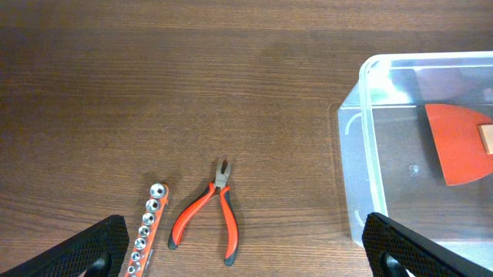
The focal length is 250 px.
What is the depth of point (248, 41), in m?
0.34
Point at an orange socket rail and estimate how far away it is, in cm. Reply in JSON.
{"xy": [141, 254], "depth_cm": 26.1}
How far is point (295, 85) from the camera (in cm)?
32.6
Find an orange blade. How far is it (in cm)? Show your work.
Location: (466, 162)
Edges: (456, 106), (476, 180)
Size in pixels = √((476 − 456)² + (180 − 106)²) = 77 px
Actual size ≈ 8.8 cm
Depth = focal length × actual size ÷ size in pixels = 250 × 8.8 ÷ 77 = 28.6 cm
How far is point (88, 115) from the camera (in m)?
0.32
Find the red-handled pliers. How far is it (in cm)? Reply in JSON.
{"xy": [216, 185], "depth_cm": 28.2}
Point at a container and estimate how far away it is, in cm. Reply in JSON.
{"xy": [394, 181], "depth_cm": 29.0}
